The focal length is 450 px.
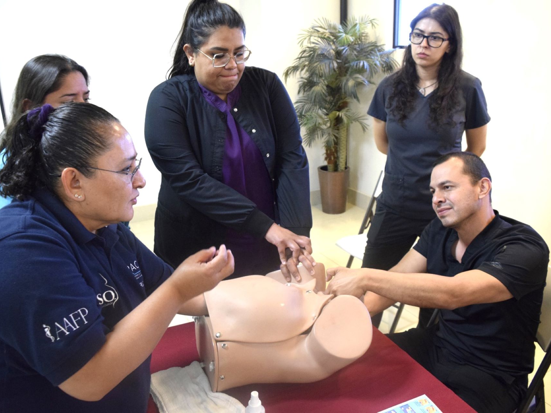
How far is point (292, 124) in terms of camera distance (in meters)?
1.85

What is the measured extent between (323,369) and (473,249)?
0.79 m

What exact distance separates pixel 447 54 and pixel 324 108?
2.30m

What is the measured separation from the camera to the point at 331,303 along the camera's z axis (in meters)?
1.23

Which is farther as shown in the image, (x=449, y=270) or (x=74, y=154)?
(x=449, y=270)

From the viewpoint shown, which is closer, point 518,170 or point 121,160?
point 121,160

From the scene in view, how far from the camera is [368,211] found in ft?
10.1

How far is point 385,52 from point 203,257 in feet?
12.1

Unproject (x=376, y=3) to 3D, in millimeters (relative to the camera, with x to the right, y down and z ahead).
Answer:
(940, -1897, 4252)

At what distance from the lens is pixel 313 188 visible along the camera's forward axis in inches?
206

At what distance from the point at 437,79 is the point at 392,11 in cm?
222

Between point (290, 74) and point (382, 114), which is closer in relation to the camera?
point (382, 114)

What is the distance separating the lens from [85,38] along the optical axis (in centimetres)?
401

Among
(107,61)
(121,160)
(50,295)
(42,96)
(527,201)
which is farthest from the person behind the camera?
(107,61)

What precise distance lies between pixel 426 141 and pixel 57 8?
11.0ft

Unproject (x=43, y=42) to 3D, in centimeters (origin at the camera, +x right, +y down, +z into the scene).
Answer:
(-199, -140, 385)

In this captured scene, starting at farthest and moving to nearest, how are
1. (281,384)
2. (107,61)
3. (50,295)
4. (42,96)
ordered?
(107,61) > (42,96) > (281,384) > (50,295)

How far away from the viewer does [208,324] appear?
1.20 metres

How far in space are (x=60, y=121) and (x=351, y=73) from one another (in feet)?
11.9

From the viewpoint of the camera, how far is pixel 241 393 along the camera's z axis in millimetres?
1235

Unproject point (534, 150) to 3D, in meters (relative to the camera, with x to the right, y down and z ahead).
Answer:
(1.72, -0.37, 3.05)

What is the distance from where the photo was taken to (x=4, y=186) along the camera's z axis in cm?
95

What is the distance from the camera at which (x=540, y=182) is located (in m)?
3.04
